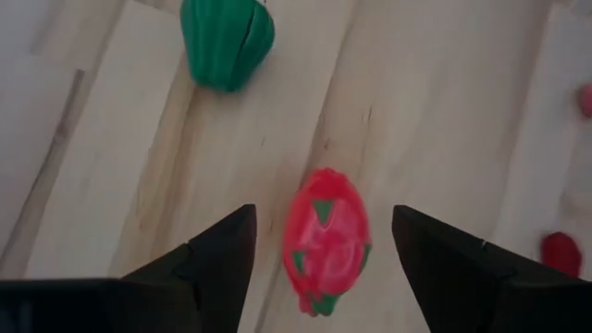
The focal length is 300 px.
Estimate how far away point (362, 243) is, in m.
0.15
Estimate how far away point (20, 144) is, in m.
0.17
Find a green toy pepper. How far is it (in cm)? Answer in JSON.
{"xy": [227, 26], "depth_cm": 15.0}
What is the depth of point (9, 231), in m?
0.17
